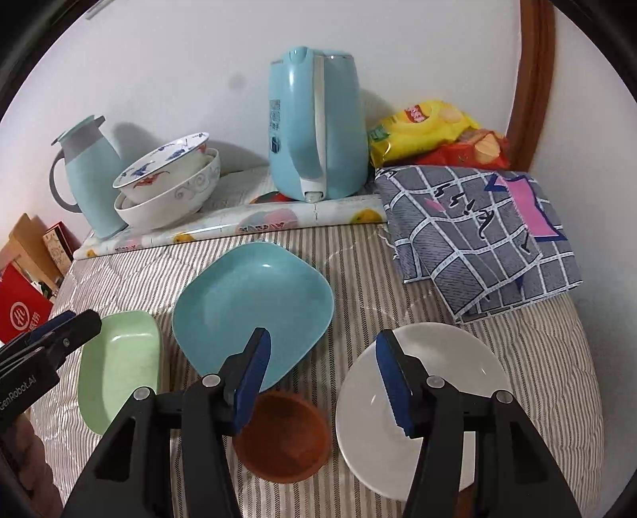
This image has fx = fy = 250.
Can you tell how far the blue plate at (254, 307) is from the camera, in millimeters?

Looks like 234 mm.

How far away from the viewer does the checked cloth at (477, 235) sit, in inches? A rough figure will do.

The depth is 9 in.

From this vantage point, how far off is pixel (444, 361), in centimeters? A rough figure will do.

Somewhere near 16 cm.

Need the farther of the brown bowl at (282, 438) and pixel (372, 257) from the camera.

Pixel (372, 257) is the farther one.

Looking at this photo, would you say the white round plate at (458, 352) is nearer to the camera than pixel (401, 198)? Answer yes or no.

yes

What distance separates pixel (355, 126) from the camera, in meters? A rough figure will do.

I'd estimate 0.27 m.

